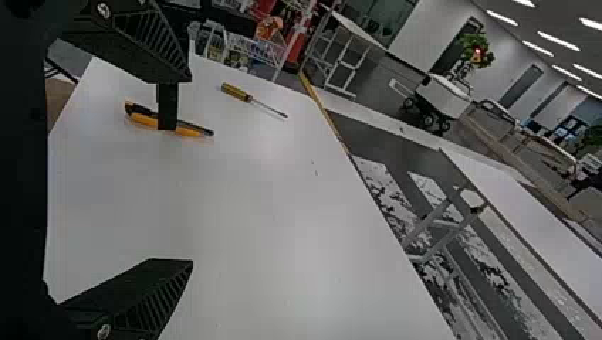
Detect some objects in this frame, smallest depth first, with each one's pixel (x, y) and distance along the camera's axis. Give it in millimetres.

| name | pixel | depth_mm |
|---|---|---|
| white table | [284, 238] | 478 |
| yellow screwdriver | [227, 88] | 757 |
| white table | [570, 258] | 1085 |
| white wire basket | [271, 51] | 1503 |
| white metal frame | [325, 67] | 4074 |
| green potted plant | [476, 54] | 6209 |

